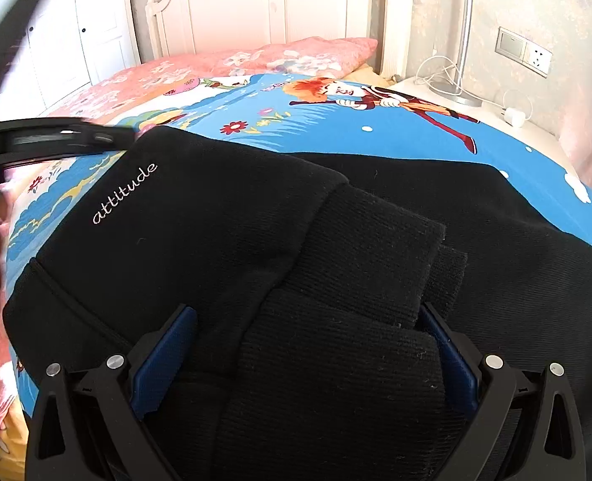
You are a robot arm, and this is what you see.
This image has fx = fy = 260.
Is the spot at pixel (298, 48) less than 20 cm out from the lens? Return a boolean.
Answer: false
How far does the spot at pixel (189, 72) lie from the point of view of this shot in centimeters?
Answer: 68.3 cm
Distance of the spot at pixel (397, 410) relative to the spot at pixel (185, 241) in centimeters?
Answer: 11.6 cm
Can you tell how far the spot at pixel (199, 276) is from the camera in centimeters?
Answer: 11.1 cm
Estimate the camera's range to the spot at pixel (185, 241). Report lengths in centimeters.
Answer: 12.1 cm
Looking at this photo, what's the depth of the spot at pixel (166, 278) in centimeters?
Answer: 11.1 cm
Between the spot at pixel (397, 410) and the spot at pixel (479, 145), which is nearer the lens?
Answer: the spot at pixel (397, 410)
